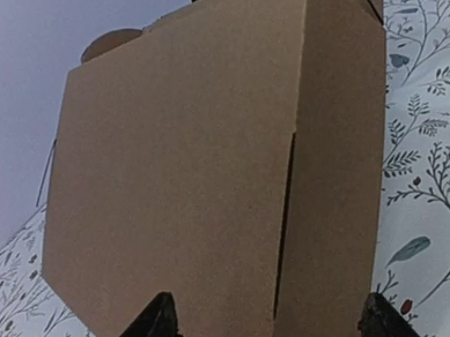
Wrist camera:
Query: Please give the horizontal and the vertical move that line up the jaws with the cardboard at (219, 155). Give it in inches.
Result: 0.7 in to the left, 0.5 in up
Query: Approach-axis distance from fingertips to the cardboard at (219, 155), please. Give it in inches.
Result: Approx. 2.4 in
